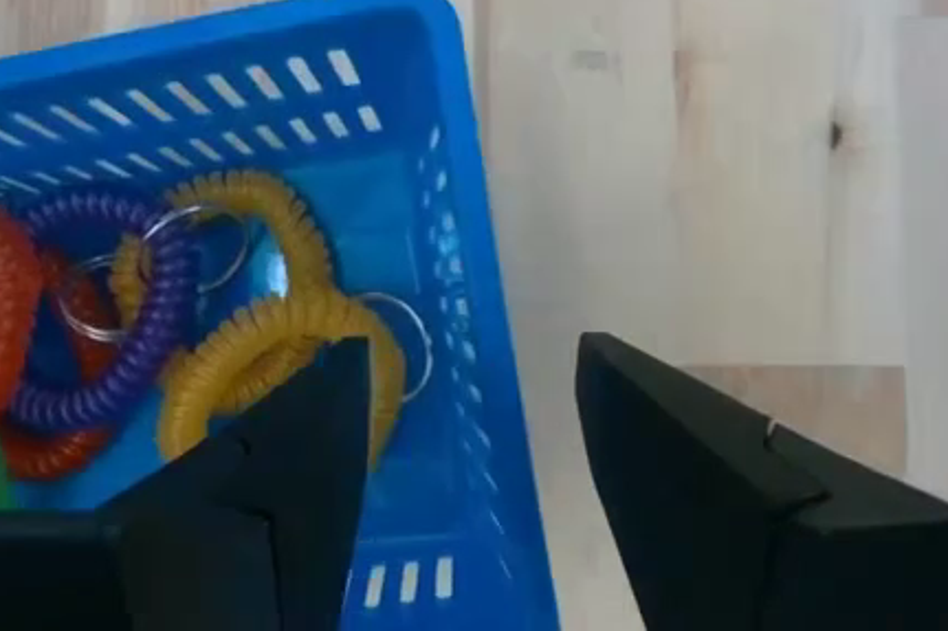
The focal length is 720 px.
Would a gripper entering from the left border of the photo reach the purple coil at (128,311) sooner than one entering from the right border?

Yes

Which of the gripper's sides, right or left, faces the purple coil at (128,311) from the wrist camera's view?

Left

